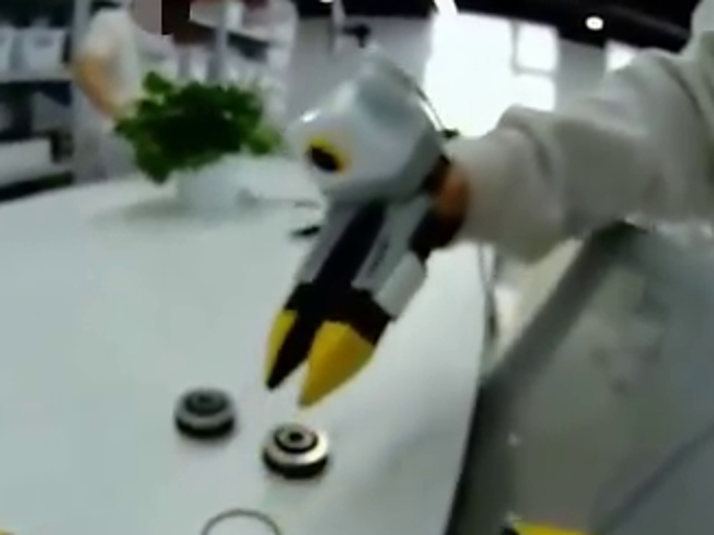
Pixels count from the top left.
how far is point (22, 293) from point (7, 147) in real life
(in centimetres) 226.7 centimetres.
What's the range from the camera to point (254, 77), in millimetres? 4155 millimetres.
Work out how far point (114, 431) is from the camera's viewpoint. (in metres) 0.274 metres.
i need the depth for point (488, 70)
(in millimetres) 4807 millimetres.
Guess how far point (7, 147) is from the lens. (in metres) 2.001 metres.
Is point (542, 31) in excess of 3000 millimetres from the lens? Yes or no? Yes.
